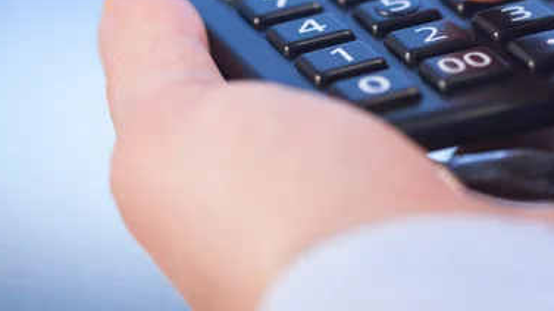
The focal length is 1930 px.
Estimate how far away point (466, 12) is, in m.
0.289
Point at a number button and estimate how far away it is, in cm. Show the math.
Position in the image: (376, 90)
Opposite edges: (329, 90), (419, 91)
Apparent size = sqrt((419 - 329)**2 + (91 - 90)**2) = 90 px
Actual size ~ 1.2 cm
Distance from the camera = focal length * actual size / apparent size = 1930 * 1.2 / 90 = 25.7 cm
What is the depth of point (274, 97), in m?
0.240
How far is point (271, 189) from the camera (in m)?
0.232
